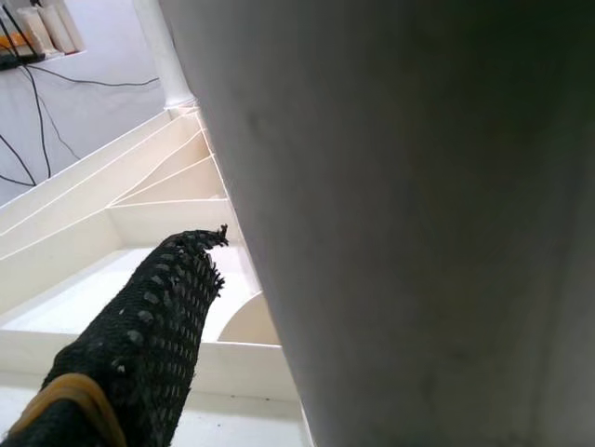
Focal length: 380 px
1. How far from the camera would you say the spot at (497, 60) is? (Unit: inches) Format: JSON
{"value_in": 1.8}
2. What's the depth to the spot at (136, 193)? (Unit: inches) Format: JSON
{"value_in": 11.2}
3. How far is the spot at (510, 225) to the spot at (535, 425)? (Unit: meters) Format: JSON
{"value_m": 0.047}
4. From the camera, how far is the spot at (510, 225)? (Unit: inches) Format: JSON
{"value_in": 2.1}
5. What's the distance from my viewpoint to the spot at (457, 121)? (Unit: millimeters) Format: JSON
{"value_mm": 47}
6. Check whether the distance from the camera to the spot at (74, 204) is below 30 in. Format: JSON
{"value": true}
